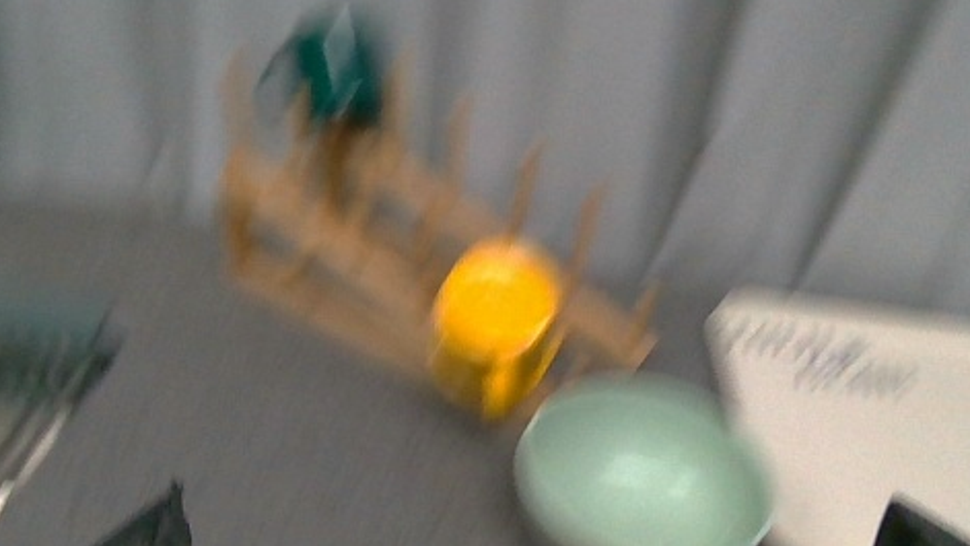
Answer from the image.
Tell me whether the jaws would still fall short of the yellow mug once pushed 10cm along their axis.
Answer: yes
